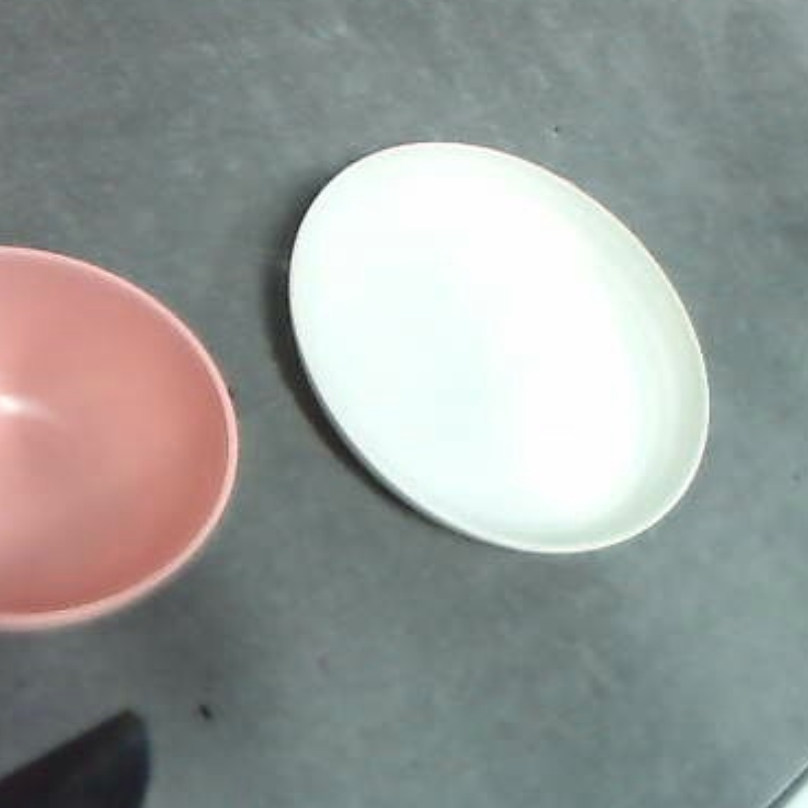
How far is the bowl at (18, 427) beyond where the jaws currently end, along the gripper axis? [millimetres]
Looks like 222 millimetres.
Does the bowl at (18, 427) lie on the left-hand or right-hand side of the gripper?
Looks like left.
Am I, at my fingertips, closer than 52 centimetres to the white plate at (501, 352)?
yes
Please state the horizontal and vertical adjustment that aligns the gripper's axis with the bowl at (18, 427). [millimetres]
Go 172 millimetres left and 26 millimetres down.
